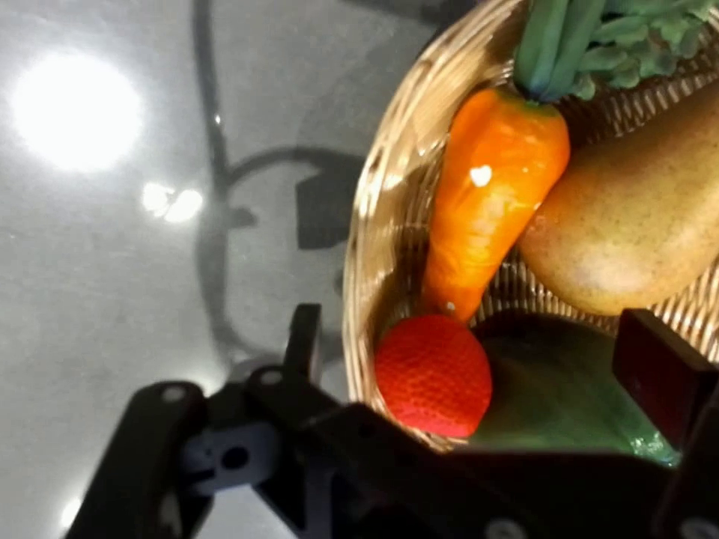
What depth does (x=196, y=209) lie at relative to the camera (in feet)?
0.734

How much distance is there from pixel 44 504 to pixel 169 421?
21.5 cm

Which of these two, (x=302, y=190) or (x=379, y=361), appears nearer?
(x=379, y=361)

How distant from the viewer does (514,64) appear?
18.8cm

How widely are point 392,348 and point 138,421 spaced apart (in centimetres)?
11.1

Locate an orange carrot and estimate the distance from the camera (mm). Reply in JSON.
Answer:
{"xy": [490, 187], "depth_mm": 187}

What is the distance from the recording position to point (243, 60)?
207 mm

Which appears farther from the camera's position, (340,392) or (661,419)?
(340,392)

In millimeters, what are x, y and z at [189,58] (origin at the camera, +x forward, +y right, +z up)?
(203, -62, 77)

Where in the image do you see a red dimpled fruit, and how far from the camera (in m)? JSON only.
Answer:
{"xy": [434, 373], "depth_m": 0.192}

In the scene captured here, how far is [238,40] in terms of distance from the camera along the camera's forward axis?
8.03 inches

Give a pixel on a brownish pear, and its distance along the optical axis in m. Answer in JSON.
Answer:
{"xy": [639, 216], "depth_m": 0.186}

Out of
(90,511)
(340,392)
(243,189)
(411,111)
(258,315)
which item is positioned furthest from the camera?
(340,392)

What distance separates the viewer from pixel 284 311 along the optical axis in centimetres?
24.7

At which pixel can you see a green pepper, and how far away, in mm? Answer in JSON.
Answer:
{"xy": [550, 382], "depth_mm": 200}

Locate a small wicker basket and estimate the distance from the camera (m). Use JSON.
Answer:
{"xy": [359, 248], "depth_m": 0.177}

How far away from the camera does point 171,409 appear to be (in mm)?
102

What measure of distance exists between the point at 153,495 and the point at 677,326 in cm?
22.8

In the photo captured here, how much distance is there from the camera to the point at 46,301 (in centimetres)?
22.7

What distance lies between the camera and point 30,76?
0.197m

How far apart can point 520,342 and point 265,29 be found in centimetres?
15.7

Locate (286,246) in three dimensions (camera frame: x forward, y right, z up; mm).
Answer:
(236, -31, 10)
